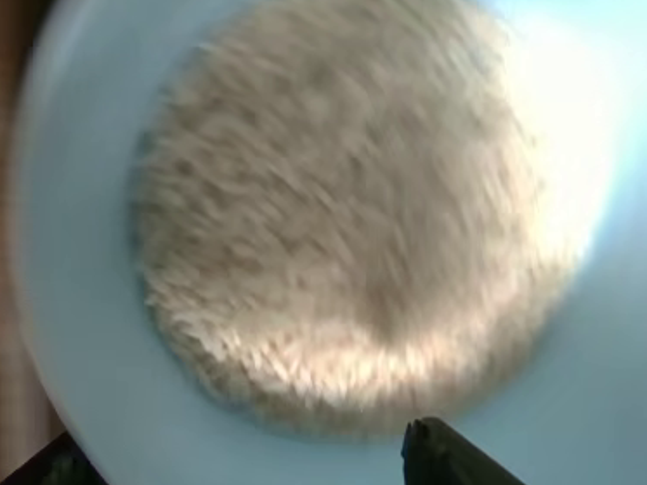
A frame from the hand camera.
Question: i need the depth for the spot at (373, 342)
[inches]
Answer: around 5.3 inches

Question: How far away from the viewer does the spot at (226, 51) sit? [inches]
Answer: around 4.5 inches

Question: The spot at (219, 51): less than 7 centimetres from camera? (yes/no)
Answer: no

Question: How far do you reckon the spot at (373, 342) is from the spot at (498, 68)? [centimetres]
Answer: around 6.7 centimetres

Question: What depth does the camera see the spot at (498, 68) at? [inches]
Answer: around 5.0 inches

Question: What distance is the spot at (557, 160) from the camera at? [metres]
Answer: around 0.135 metres

